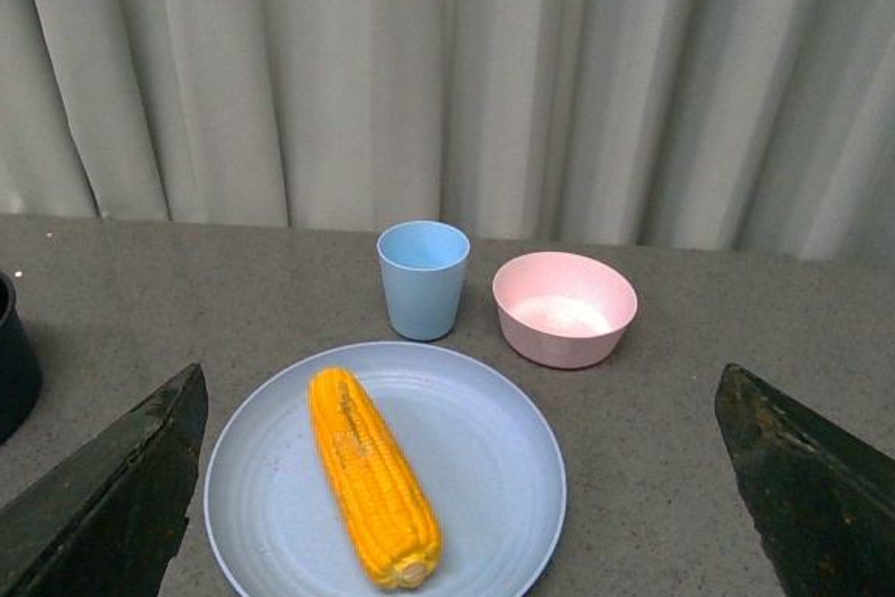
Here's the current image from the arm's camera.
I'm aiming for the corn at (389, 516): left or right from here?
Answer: left
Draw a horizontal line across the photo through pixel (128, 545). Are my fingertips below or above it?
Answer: above
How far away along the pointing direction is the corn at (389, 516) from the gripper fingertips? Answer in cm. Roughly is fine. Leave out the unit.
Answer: 14
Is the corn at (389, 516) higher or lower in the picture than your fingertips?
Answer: lower
